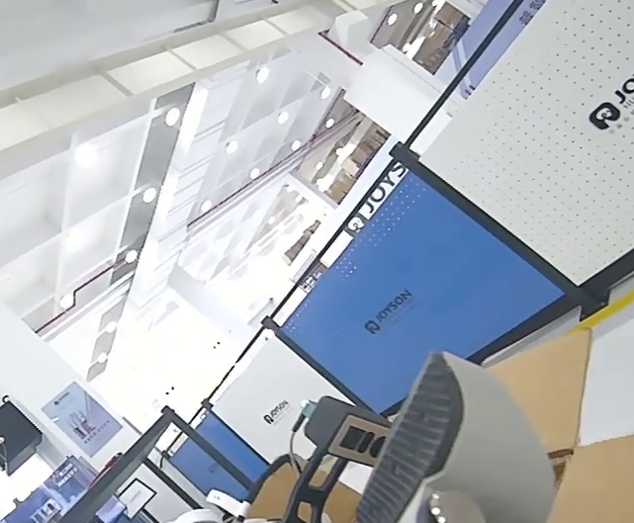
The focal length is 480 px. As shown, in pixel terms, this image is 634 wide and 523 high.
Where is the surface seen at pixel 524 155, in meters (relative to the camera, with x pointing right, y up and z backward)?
(0.855, 0.417, -2.360)

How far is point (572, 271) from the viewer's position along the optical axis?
8.233 feet

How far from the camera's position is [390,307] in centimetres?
303.1

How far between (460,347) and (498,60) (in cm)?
150.0

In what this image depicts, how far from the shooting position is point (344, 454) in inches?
12.58

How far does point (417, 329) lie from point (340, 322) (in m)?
0.491

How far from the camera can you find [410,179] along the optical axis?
261.1cm

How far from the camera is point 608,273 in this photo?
8.030 ft

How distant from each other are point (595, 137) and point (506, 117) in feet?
1.099

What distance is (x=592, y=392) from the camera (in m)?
1.988

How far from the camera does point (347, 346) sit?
3332 mm

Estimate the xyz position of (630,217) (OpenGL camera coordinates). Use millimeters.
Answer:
(1255, 157, -2308)

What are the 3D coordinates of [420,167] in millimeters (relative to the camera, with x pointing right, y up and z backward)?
(466, 407, -2533)

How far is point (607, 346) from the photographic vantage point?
2155 mm

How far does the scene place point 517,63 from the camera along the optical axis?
2213mm
